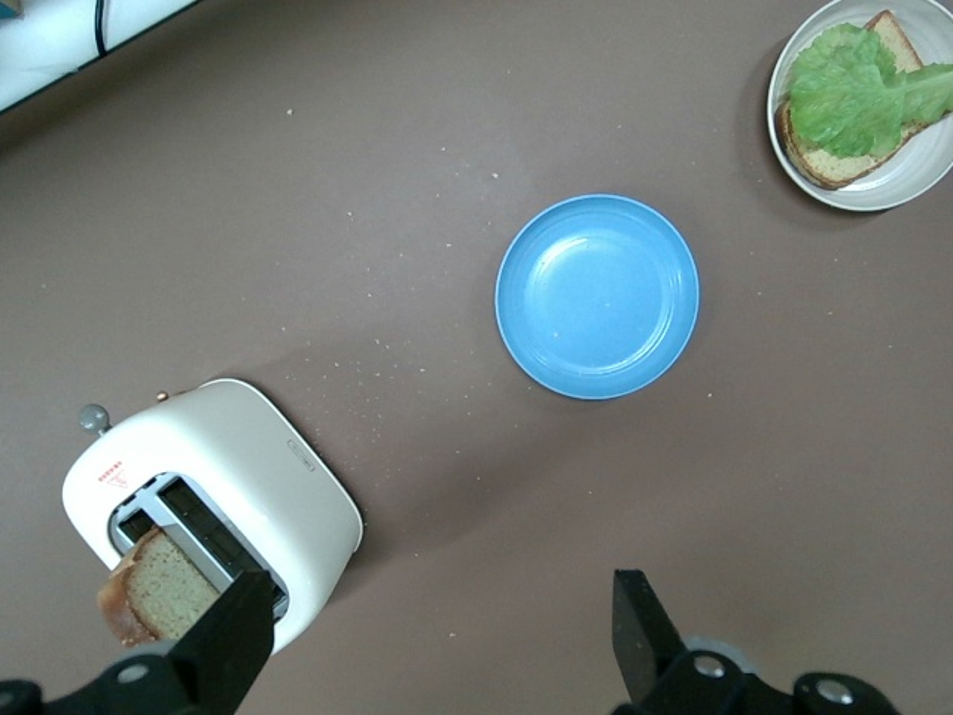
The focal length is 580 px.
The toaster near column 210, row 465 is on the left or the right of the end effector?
Left
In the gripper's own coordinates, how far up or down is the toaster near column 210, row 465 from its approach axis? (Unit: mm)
Down: 41 mm
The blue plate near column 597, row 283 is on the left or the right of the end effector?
Right
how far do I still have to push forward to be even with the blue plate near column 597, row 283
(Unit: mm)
Roughly 418 mm
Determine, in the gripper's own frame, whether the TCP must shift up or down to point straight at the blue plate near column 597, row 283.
Up
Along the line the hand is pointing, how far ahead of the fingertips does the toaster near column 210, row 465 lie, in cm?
Roughly 27.8 cm
